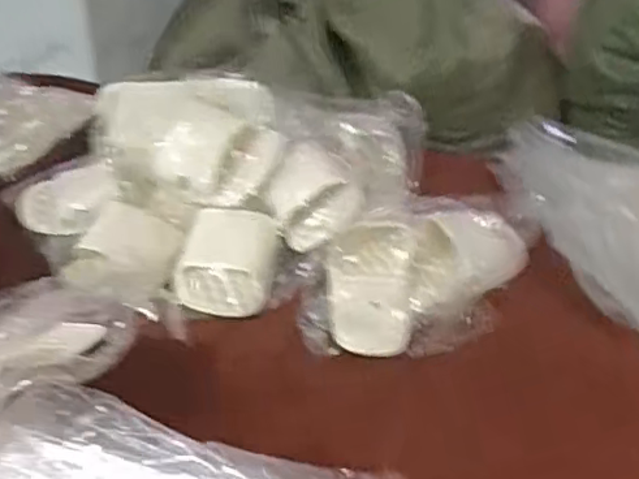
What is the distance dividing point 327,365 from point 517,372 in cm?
19.2

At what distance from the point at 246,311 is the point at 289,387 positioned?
0.103m

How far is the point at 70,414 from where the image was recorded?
58.5 cm

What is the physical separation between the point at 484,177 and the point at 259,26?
1130 mm

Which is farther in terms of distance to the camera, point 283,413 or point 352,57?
point 352,57

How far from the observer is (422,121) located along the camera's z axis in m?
1.004

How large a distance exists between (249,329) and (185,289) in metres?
0.095

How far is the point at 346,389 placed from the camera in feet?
2.405

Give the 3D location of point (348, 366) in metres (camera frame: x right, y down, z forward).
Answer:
(0.029, 0.130, 0.748)

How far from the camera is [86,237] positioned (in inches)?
33.50

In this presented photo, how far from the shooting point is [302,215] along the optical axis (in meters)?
0.824

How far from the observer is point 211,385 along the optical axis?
0.735 meters

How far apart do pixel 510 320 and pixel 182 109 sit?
0.473 metres

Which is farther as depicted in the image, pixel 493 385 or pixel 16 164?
pixel 16 164

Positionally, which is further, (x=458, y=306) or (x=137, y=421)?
(x=458, y=306)

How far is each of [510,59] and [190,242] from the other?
1433 mm

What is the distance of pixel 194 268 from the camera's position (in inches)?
32.15

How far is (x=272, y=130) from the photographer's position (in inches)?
34.62

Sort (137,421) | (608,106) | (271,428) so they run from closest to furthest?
1. (137,421)
2. (271,428)
3. (608,106)

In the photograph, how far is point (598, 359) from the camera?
0.735 meters

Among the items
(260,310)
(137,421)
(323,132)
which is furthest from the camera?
(323,132)

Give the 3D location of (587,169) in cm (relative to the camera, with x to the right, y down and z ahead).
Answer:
(30.4, -7.9, 82.7)

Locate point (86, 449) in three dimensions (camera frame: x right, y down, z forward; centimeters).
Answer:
(-18.1, 16.3, 56.3)
